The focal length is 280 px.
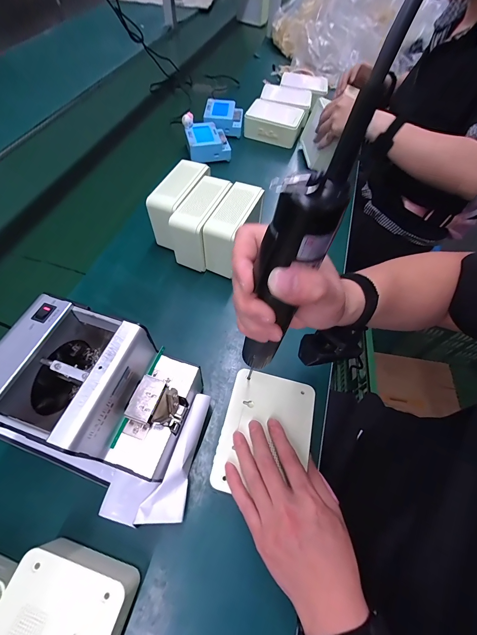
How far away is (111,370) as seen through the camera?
0.859ft

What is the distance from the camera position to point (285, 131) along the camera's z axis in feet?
2.32

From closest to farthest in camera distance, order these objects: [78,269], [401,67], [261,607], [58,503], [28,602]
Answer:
[28,602], [261,607], [58,503], [78,269], [401,67]

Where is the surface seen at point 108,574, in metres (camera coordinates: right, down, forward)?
(-0.119, 0.236, 0.257)

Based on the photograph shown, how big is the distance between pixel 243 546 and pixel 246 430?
5.16 inches

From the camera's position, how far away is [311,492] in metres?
0.27

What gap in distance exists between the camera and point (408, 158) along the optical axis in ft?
1.74

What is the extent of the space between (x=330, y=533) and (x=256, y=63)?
53.18 inches

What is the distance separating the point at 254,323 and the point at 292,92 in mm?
888

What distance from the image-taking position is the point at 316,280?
170 mm

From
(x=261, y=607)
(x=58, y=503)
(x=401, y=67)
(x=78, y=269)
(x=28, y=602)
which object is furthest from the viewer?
(x=401, y=67)

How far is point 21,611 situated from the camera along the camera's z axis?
240 mm

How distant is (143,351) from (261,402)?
156 millimetres

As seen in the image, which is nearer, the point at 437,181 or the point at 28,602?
the point at 28,602

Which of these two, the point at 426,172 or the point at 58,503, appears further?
the point at 426,172

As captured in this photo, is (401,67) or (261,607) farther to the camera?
(401,67)

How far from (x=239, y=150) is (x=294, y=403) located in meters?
0.64

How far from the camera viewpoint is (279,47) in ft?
3.52

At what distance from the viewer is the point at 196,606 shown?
0.29m

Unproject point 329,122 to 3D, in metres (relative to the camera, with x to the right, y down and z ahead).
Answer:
(0.188, -0.405, 0.579)

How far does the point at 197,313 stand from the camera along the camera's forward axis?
45.5 centimetres

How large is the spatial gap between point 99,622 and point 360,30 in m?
1.47

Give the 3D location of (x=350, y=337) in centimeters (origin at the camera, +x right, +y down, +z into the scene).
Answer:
(11.4, 2.0, 28.4)
